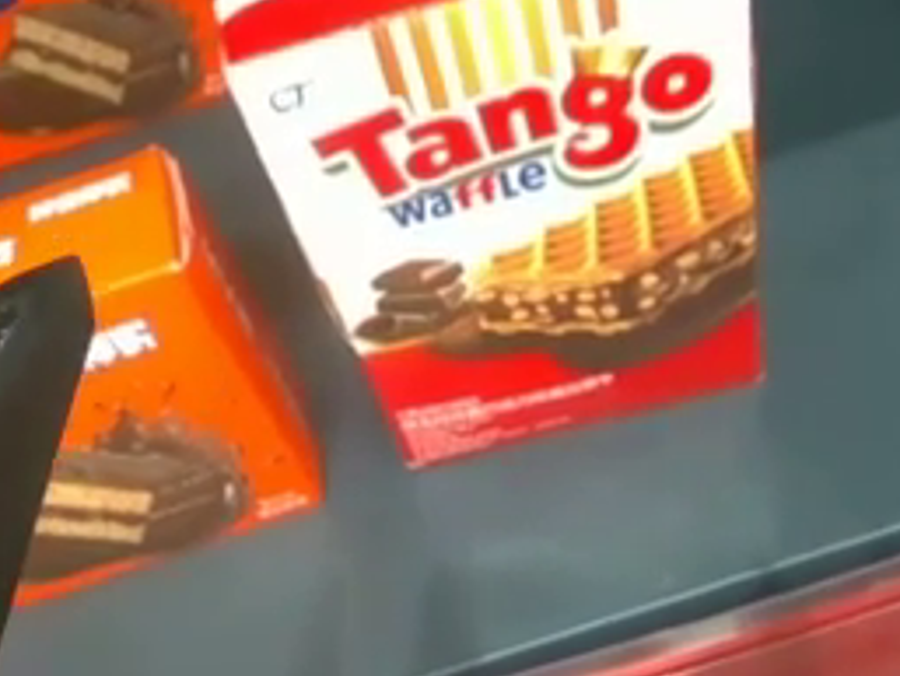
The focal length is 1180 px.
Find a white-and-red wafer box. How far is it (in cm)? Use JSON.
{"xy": [481, 8], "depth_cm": 20.9}
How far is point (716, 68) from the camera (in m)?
0.23
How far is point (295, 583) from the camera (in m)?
0.30
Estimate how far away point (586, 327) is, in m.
0.28
